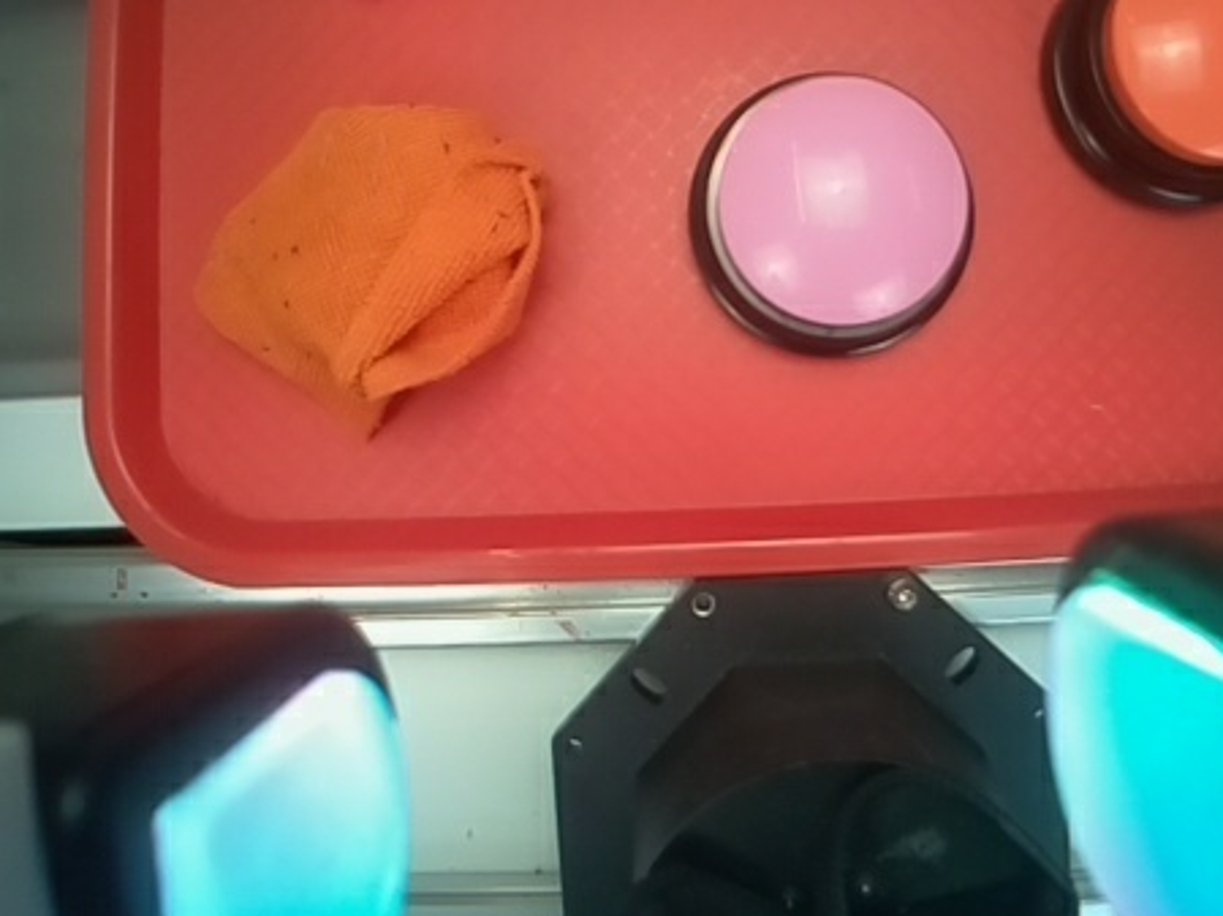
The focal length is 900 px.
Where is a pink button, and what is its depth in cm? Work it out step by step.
Location: (835, 202)
Edge pixels: (832, 74), (832, 354)
Apparent size = 354 - 74 = 280 px
True size ~ 8.1 cm
Depth = focal length * true size / apparent size = 900 * 8.1 / 280 = 26.0 cm
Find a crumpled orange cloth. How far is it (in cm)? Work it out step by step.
Location: (373, 256)
Edge pixels: (279, 373), (496, 134)
Apparent size = sqrt((496 - 279)**2 + (373 - 134)**2) = 323 px
True size ~ 9.8 cm
Depth = focal length * true size / apparent size = 900 * 9.8 / 323 = 27.3 cm
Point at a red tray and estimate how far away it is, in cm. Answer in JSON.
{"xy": [724, 515], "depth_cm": 27.9}
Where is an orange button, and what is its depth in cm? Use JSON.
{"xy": [1208, 61], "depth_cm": 25.6}
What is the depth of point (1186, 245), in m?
0.289
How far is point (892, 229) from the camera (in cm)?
25.6
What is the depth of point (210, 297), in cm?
26.9
